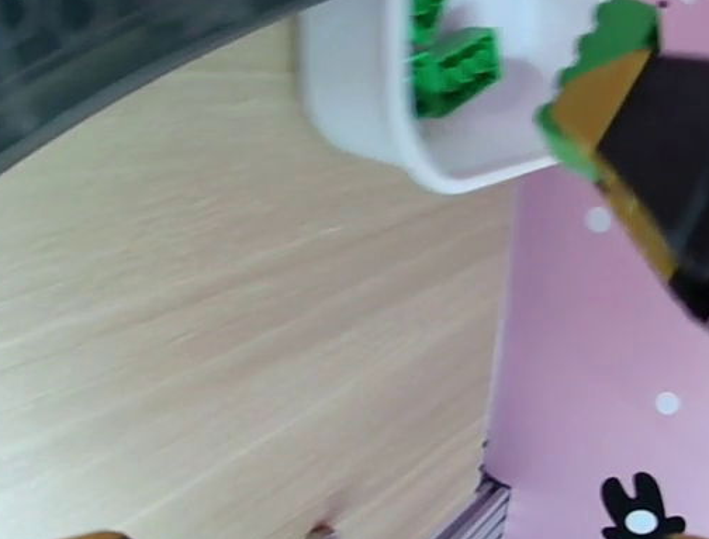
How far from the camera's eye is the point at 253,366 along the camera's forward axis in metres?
0.265

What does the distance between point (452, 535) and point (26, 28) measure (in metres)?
0.541

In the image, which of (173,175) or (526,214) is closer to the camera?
(173,175)

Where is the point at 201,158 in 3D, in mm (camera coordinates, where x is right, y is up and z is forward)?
(-58, 42, 218)

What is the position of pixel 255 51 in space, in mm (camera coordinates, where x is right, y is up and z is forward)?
(-40, 87, 222)

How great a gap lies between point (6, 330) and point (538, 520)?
0.575 m

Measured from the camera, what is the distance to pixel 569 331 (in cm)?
51.2

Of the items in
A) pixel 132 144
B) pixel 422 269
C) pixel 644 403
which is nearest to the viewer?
pixel 132 144

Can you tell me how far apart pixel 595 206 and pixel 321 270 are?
0.960 feet

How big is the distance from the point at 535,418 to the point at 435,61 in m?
0.404

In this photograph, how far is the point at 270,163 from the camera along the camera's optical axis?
24.4 centimetres

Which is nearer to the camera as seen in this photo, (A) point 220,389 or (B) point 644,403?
(A) point 220,389

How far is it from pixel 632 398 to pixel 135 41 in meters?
0.499

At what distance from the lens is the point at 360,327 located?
319 millimetres

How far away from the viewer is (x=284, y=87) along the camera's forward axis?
0.239 m

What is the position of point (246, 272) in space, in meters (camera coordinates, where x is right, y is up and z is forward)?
(-0.046, -0.001, 0.249)

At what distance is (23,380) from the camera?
0.178 m

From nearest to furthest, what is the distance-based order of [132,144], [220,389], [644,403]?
[132,144], [220,389], [644,403]

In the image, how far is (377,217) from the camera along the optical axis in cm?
30.8

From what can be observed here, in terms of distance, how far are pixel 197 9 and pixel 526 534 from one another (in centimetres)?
62.8

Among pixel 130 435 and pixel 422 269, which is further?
pixel 422 269

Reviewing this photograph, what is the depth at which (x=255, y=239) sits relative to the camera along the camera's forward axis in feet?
0.814

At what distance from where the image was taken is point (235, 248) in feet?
0.793
